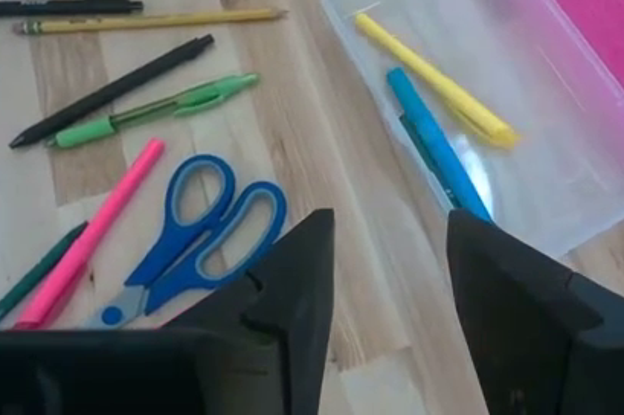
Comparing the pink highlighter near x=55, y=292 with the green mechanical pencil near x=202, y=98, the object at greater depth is the green mechanical pencil.
